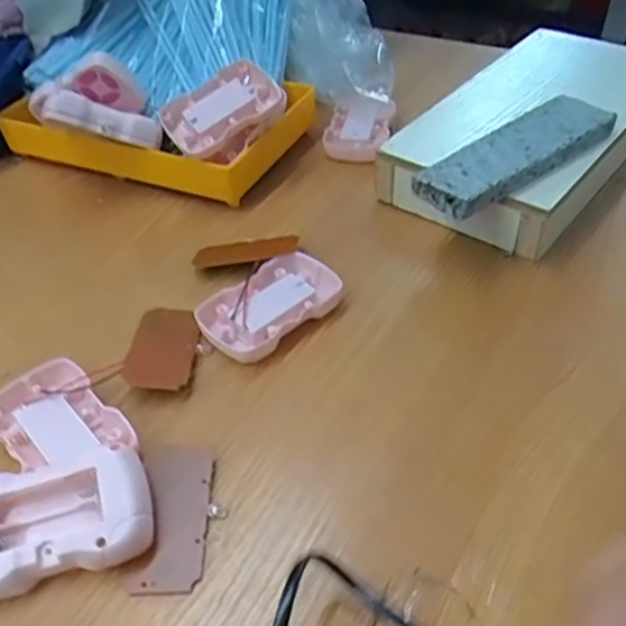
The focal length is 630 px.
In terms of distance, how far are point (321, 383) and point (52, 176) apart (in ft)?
1.082

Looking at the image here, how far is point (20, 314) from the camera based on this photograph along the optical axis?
1.402 ft

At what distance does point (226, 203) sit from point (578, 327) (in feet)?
0.888

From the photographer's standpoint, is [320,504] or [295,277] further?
[295,277]

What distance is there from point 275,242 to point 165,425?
0.158 meters

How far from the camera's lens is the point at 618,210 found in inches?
17.80

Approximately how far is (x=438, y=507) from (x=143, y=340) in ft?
0.640

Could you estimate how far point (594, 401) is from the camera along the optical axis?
13.65 inches

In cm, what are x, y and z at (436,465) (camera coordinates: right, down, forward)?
(6.4, 7.9, 32.6)

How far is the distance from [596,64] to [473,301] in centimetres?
27.3

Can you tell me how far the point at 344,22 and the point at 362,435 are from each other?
1.425ft

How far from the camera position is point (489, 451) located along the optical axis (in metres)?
0.332

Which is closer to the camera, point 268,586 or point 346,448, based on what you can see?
point 268,586

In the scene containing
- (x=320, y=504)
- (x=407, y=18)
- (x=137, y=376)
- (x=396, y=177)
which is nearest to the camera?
(x=320, y=504)

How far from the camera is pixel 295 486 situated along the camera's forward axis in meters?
0.318

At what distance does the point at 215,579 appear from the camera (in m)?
0.282

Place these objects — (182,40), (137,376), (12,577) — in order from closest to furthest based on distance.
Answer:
(12,577), (137,376), (182,40)

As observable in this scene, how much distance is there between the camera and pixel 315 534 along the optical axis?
11.74 inches

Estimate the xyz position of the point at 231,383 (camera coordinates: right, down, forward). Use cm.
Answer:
(-4.7, 4.1, 36.7)

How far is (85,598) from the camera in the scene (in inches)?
10.91

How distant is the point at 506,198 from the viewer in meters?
0.409

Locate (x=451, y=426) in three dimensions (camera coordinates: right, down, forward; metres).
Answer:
(0.076, 0.062, 0.344)

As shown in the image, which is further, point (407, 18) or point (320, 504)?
point (407, 18)
